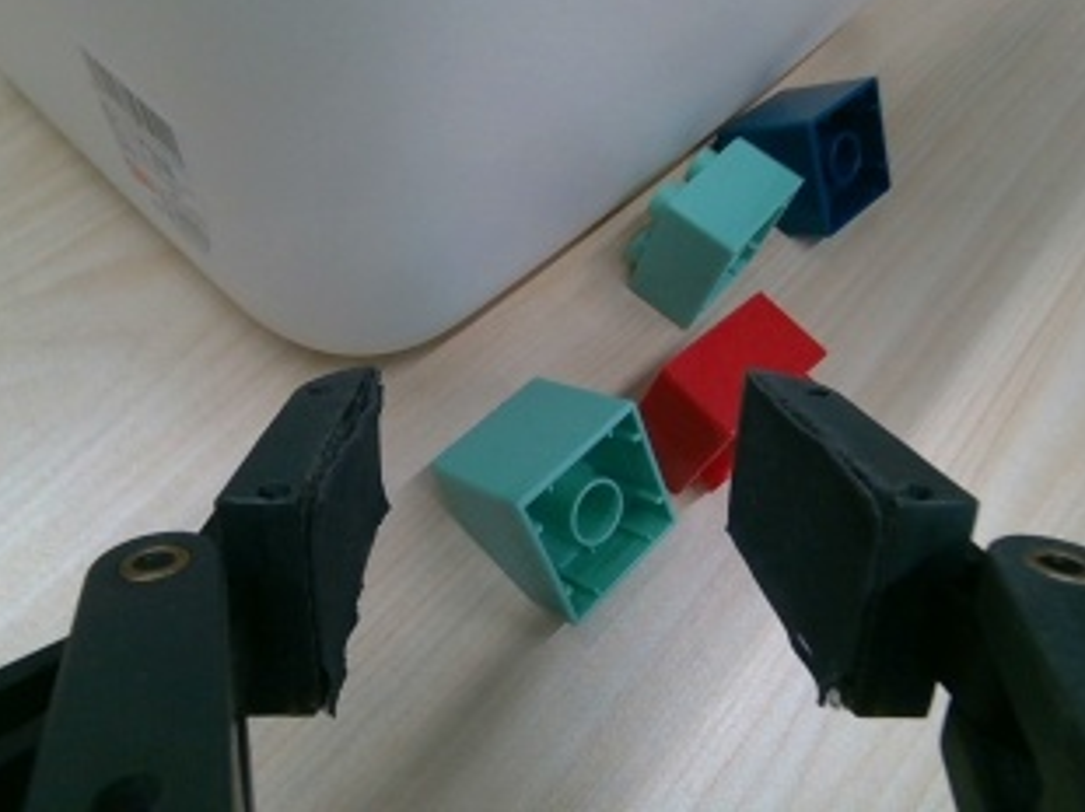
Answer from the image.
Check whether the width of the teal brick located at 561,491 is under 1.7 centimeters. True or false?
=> false
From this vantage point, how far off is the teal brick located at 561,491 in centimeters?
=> About 14 centimeters from the camera.
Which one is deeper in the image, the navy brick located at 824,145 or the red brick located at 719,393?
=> That would be the navy brick.
